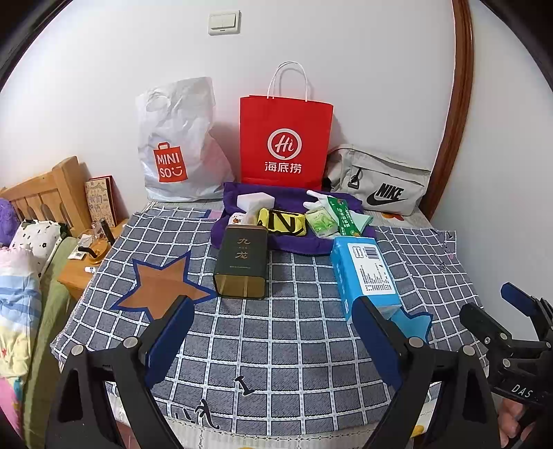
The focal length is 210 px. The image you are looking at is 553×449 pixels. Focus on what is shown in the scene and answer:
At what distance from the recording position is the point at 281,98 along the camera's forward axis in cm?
42.4

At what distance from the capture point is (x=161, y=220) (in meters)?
0.472

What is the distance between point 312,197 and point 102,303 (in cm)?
55.9

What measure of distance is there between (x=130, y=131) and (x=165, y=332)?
30.43 inches

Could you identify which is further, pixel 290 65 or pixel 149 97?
pixel 290 65

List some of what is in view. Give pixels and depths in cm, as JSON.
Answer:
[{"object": "green packet", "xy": [321, 225], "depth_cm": 45.3}, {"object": "brown star", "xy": [159, 287], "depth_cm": 33.6}, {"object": "white sponge", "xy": [255, 200], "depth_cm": 48.6}, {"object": "yellow-black pouch", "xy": [282, 223], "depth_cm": 46.7}, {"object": "grey Nike bag", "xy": [380, 183], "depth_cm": 53.3}, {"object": "dark green tin", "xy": [242, 264], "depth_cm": 31.7}]

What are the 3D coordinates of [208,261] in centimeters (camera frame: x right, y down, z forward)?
(-12.4, 4.1, 39.2)

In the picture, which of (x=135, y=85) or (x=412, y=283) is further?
(x=135, y=85)

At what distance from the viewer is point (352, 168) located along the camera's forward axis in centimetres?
54.7

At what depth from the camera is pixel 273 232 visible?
0.438 metres

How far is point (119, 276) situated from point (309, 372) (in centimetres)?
37.8

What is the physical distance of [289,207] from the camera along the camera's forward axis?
54.8 cm

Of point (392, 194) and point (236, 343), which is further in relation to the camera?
point (392, 194)

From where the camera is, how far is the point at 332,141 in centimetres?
60.3

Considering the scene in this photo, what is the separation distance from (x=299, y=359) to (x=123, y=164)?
83.5cm

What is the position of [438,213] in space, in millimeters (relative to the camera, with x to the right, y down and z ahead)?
(666, -105, 662)

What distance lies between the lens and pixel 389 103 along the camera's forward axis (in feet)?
1.642

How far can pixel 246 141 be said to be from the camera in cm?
49.7
